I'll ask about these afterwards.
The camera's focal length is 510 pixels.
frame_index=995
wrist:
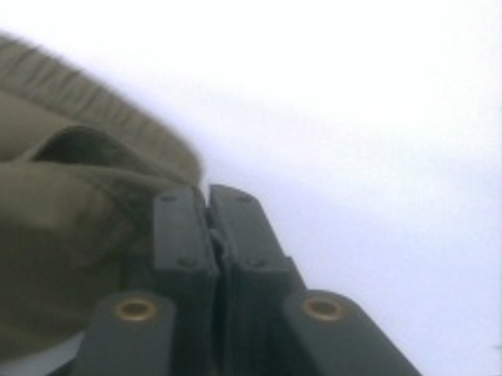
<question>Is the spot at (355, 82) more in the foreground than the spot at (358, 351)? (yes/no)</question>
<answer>No.</answer>
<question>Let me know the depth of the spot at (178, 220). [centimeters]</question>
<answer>Approx. 9.4 cm.</answer>
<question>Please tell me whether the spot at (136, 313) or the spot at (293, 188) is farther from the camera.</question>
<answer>The spot at (293, 188).</answer>
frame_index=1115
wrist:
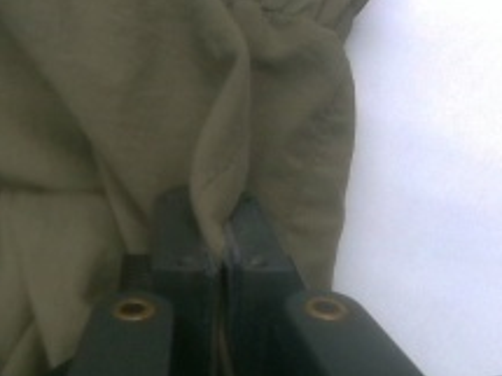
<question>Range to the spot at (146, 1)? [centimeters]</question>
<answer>Approx. 11.2 cm.</answer>
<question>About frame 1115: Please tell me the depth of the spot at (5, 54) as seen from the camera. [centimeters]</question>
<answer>Approx. 13.3 cm.</answer>
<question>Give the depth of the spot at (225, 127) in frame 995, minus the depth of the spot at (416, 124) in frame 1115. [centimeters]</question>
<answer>8.3 cm.</answer>
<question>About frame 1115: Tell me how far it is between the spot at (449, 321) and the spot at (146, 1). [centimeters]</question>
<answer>Approx. 11.2 cm.</answer>
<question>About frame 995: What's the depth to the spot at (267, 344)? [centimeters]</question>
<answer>Approx. 7.9 cm.</answer>
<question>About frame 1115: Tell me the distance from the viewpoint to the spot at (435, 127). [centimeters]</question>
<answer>Approx. 15.6 cm.</answer>
